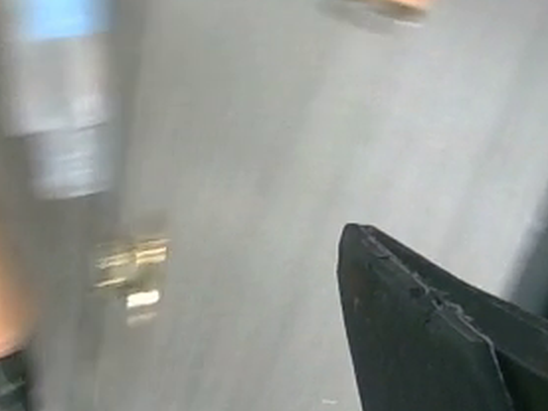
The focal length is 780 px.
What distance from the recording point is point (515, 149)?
0.383m

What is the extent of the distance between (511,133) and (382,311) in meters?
0.278

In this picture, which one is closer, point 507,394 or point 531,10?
point 507,394

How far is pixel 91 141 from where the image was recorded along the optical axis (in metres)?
0.257

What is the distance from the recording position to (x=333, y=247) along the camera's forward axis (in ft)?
1.286

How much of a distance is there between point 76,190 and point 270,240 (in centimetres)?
14.6

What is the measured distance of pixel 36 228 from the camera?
38.4 cm

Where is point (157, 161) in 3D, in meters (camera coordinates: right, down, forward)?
(-0.058, -0.022, 0.378)

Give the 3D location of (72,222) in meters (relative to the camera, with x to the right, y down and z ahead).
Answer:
(-0.101, 0.008, 0.384)

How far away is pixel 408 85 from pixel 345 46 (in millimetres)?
35

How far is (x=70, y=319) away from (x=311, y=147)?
0.151 metres

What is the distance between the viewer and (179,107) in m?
0.373

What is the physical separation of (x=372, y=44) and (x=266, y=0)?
0.178 feet

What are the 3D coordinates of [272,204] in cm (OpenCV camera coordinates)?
(-0.2, -0.1, 38.6)

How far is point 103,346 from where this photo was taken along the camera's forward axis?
40.1 centimetres

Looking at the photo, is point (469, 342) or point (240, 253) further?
point (240, 253)

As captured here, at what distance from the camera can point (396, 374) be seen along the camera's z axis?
0.120 meters

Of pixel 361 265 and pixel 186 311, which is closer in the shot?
pixel 361 265

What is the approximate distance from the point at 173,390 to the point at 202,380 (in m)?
0.016

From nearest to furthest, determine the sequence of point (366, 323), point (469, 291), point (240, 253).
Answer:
point (469, 291) < point (366, 323) < point (240, 253)

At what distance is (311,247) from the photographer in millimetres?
392

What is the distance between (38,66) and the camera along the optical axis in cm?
24.4

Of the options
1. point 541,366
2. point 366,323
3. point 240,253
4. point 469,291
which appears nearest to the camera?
point 541,366
